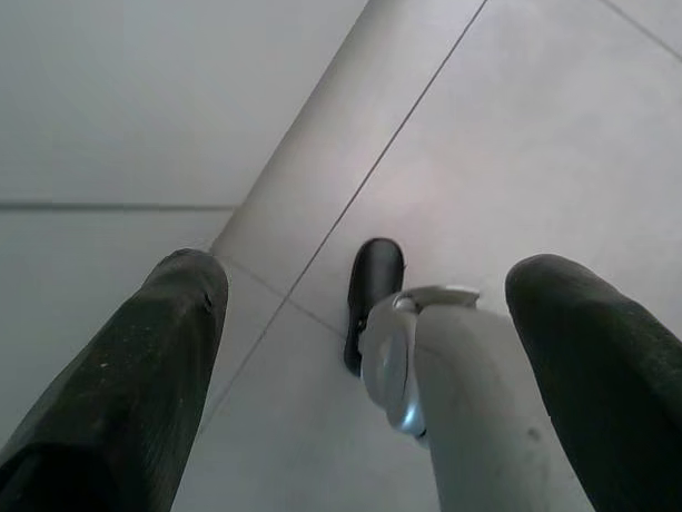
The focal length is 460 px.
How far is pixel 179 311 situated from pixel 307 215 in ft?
1.786

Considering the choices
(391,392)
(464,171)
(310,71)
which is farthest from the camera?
(464,171)

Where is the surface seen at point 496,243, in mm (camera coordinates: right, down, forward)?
(214, -18, 624)

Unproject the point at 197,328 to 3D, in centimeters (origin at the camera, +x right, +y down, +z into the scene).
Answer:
(-2.5, 1.3, 7.8)

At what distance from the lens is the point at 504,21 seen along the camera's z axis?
58.6cm

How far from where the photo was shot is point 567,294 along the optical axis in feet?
0.272

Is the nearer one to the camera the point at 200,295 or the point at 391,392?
the point at 200,295

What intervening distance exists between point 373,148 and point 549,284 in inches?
21.07

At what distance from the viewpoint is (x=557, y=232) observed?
0.624 metres

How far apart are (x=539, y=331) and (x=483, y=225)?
55.6cm

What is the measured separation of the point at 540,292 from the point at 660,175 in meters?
0.671

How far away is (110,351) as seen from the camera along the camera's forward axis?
6.3 centimetres

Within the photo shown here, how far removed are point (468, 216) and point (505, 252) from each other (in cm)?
7.2

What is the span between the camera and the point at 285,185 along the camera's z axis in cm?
60.7

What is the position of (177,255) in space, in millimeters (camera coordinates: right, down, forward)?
(-35, 0, 97)

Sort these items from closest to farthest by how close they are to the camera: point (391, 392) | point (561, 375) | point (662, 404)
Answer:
point (662, 404) → point (561, 375) → point (391, 392)

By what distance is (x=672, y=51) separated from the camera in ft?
1.953

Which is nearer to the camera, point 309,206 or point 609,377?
point 609,377

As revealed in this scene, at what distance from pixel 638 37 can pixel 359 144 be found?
39.1 cm

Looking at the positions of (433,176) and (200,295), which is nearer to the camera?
(200,295)

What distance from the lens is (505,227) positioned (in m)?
0.621

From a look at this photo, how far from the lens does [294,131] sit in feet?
1.958

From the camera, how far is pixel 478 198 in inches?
24.27
